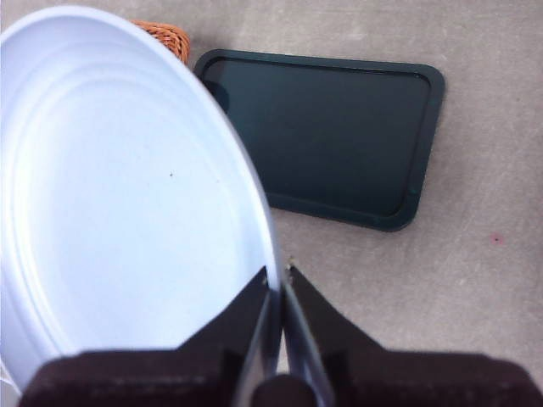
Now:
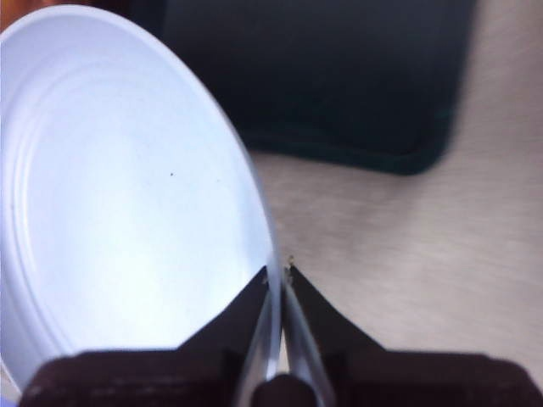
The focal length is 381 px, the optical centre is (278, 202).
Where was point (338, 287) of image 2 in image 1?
hidden
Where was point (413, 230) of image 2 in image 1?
[394, 268]
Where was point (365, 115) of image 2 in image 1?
[363, 189]
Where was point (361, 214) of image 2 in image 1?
[357, 256]
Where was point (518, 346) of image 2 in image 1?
hidden
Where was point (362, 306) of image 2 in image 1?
hidden
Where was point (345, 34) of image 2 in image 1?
[352, 138]
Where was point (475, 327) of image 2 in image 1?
[437, 343]
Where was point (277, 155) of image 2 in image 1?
[300, 211]
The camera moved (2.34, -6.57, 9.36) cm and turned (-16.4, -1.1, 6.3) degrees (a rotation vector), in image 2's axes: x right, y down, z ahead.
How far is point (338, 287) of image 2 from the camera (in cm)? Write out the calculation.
In image 1: hidden, so can't triangulate
Estimated depth ≈ 24.5 cm
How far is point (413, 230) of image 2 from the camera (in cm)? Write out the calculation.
In image 1: (394, 268)
Lens distortion: small
With the camera's turn undone = (394, 268) rotated by (16.4, 1.1, -6.3) degrees = (402, 145)
Parallax in y = 145 − 230 = -85 px
Pixels from centre = 145 − 202 = -57 px
Depth = (focal length × move down − pixels from centre × move ahead) / parallax = (381 × (-6.57) − (-57) × 9.36) / (-85) = (-2503.17 − (-533.52)) / (-85) = -1969.65 / (-85) = 23.2 cm
